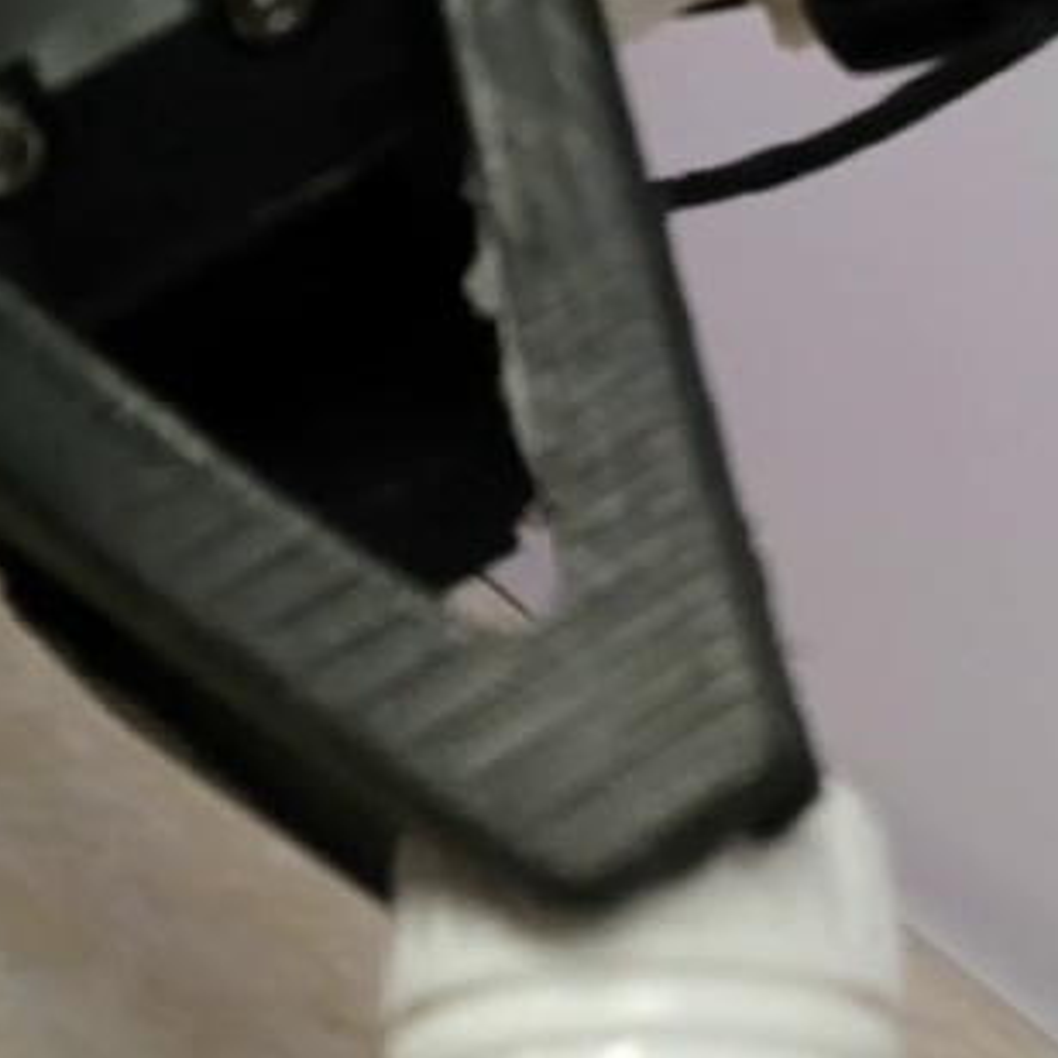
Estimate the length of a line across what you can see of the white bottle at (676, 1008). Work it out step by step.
Real size: about 2.8 cm
Endpoints: (386, 1008), (894, 1008)
Apparent size = 894 - 386 = 508 px
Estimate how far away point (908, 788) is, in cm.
77.9
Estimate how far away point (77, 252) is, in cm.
11.5
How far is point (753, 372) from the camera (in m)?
0.87
